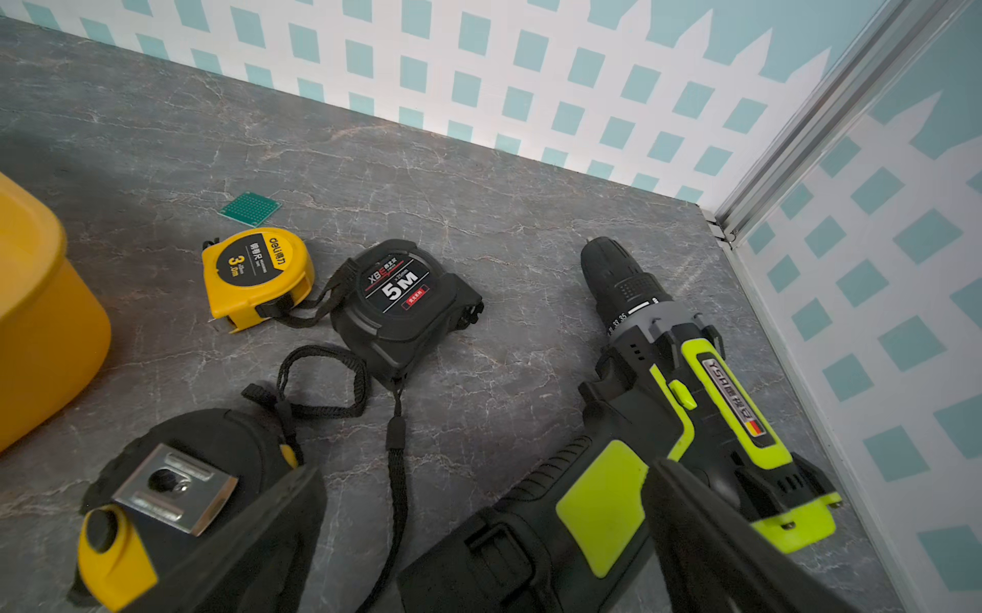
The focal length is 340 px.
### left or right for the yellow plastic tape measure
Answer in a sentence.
To line up with the yellow plastic tape measure, the gripper must shift left.

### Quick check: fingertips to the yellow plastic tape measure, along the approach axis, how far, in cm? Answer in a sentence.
Moving straight along its axis, the tool tip reaches the level of the yellow plastic tape measure after 12.1 centimeters.

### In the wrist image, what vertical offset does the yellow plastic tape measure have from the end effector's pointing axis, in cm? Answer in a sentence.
Looking through the wrist camera, the vertical separation between the gripper's forward line and the yellow plastic tape measure is 1.4 centimeters up.

